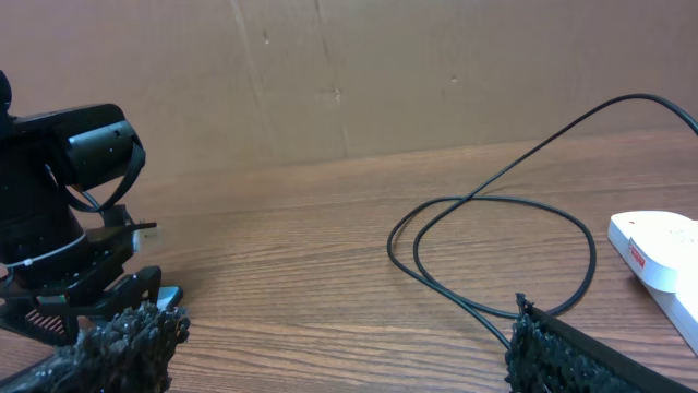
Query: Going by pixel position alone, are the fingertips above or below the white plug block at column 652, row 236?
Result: below
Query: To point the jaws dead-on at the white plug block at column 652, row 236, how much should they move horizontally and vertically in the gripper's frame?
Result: right: 245 mm; down: 76 mm
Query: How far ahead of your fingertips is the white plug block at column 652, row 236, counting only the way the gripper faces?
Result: about 172 mm
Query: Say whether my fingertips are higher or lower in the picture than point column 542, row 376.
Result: higher
